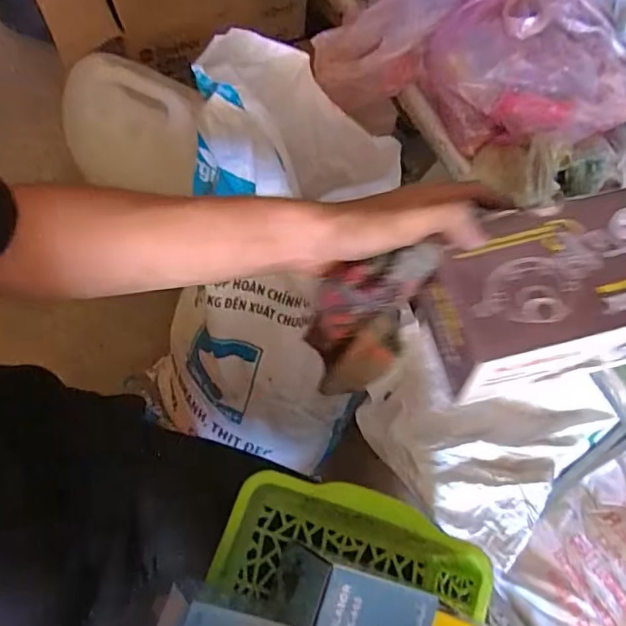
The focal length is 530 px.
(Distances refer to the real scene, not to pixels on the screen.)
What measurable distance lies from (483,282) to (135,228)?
24.8 cm

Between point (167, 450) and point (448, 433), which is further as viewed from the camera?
point (448, 433)

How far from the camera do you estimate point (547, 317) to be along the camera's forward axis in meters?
0.341

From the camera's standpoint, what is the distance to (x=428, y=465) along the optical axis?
0.742m

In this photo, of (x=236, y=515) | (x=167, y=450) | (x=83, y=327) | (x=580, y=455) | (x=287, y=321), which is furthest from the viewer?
(x=83, y=327)

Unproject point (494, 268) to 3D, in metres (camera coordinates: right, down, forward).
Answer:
(0.122, -0.028, 0.359)

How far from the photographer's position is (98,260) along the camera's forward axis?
399 millimetres

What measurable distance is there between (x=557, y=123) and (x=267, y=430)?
54.2 centimetres

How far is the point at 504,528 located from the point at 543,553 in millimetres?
196

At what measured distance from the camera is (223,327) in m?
0.702

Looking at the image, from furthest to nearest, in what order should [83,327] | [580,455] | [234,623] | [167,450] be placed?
[83,327]
[580,455]
[167,450]
[234,623]

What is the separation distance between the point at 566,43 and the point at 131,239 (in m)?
0.411

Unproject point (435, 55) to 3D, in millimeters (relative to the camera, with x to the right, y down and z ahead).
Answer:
(120, -249, 545)

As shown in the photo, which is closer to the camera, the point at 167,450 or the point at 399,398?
the point at 167,450

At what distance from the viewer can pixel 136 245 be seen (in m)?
0.396

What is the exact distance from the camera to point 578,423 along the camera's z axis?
781 millimetres

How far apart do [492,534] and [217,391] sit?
1.431 feet

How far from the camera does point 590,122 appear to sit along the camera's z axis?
20.58 inches

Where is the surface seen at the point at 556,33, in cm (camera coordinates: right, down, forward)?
(21.4, -24.3, 49.0)

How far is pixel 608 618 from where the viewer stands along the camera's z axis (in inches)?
30.35

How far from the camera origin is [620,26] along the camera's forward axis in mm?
513

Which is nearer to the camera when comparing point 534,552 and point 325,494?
point 325,494

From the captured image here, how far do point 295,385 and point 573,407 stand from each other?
426 millimetres
